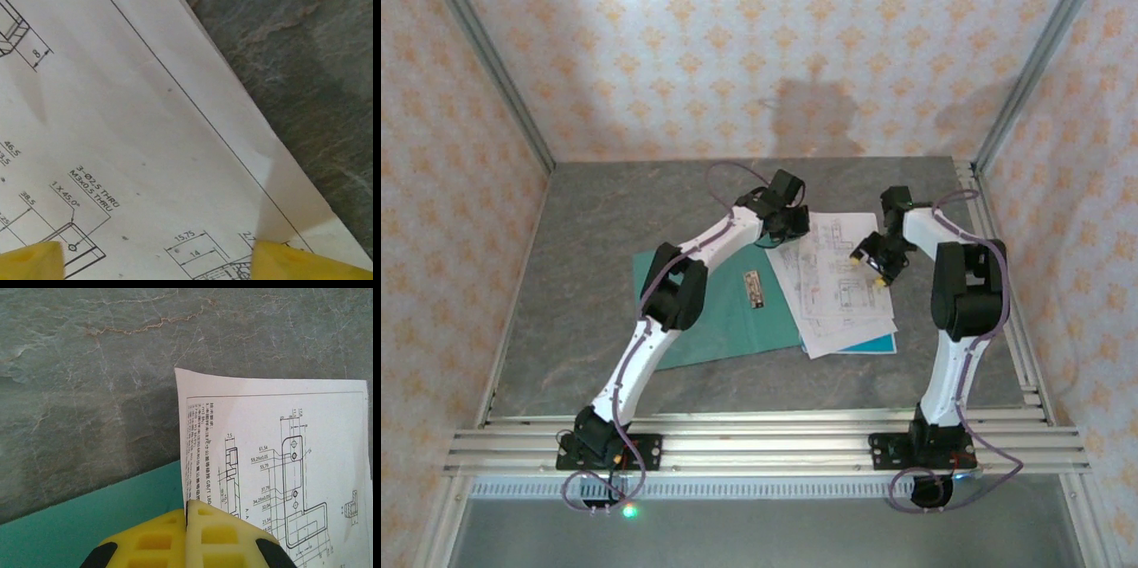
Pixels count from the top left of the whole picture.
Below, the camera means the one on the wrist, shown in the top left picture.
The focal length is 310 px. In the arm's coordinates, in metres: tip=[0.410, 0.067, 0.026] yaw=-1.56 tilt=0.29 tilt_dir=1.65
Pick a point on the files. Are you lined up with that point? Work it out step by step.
Files: pixel (98, 109)
Where the gripper would land: (164, 240)
Offset right in the image ≈ -0.019 m
Offset up in the image ≈ 0.043 m
Image right, in the arm's axes = (cos(yaw), sin(yaw)) = (cos(-1.56), sin(-1.56)) = (0.011, -1.000)
Image up, in the arm's axes = (-sin(yaw), cos(yaw)) = (1.000, 0.011)
Move = offset right * image right + offset up * image up = -0.019 * (0.011, -1.000) + 0.043 * (1.000, 0.011) = (0.043, 0.019) m
Goal = tip + move = (0.410, 0.067) + (0.043, 0.019) = (0.453, 0.086) m
Length of the move = sqrt(0.043^2 + 0.019^2) = 0.047 m
Lined up (within 0.02 m)? 0.047 >= 0.02, so no
